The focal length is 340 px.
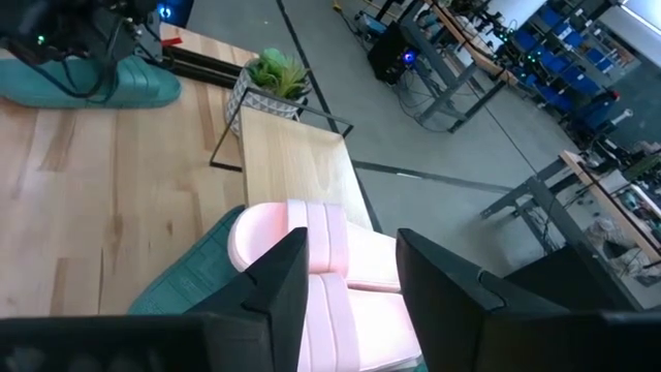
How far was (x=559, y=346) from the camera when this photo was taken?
4.5cm

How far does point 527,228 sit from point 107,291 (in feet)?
11.96

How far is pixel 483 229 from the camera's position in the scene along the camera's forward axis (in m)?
2.82

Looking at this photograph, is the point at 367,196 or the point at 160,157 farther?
the point at 367,196

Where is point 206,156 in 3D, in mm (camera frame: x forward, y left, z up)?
(616, 224, 51)

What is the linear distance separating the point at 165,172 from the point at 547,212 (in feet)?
9.37

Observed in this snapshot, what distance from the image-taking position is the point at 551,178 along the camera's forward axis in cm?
265.7

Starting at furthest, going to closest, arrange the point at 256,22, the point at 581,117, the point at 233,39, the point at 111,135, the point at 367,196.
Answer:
the point at 581,117
the point at 256,22
the point at 233,39
the point at 367,196
the point at 111,135

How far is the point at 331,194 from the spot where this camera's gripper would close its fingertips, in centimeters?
39.7

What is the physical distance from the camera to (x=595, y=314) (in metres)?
0.04

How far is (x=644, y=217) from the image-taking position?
2.34 m

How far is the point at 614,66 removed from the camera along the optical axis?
489.9 cm

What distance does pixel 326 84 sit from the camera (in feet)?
9.69

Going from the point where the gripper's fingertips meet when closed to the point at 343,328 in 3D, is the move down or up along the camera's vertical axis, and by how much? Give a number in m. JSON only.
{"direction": "down", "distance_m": 0.114}

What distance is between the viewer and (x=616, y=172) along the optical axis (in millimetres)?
2357

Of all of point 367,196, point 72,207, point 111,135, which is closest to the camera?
point 72,207

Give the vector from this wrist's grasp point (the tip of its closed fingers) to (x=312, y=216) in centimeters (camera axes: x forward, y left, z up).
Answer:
(27.4, 2.8, -1.8)

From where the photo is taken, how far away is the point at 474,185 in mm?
3287

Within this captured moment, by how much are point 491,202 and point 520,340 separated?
3.55m

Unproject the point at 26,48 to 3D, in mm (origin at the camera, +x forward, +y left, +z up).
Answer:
(352, 318, 143)

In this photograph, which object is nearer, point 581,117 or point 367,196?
point 367,196

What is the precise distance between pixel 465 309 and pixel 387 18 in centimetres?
521.4

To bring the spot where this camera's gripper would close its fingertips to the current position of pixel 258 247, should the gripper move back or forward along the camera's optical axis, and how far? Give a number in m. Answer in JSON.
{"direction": "forward", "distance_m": 0.241}

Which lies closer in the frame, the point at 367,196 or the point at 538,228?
the point at 367,196

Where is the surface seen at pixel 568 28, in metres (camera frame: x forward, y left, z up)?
(5.097, -3.686, 2.386)

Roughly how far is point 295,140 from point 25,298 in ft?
1.25

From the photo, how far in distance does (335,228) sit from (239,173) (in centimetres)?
31.5
